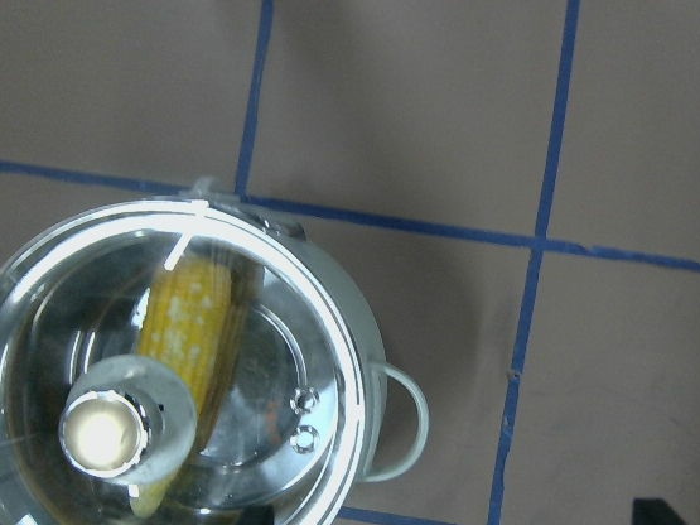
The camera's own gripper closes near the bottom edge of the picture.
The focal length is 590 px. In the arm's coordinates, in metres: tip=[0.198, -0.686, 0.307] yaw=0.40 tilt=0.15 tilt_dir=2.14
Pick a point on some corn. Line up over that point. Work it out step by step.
Corn: pixel (189, 297)
Going straight down, the gripper lands at: (433, 390)
Offset right in the image ≈ -0.158 m
Offset up in the image ≈ 0.074 m
Image right, in the arm's axes = (cos(yaw), sin(yaw)) = (cos(0.40), sin(0.40)) = (0.921, 0.389)
Image up, in the arm's axes = (-sin(yaw), cos(yaw)) = (-0.389, 0.921)
Move = offset right × image right + offset up × image up = -0.158 × (0.921, 0.389) + 0.074 × (-0.389, 0.921) = (-0.174, 0.007) m
Target = tip + move = (0.198, -0.686) + (-0.174, 0.007) = (0.024, -0.679) m
Length of the move = √((-0.174)² + 0.007²) = 0.174 m
Lined up already (within 0.02 m)? 0.174 ≥ 0.02, so no
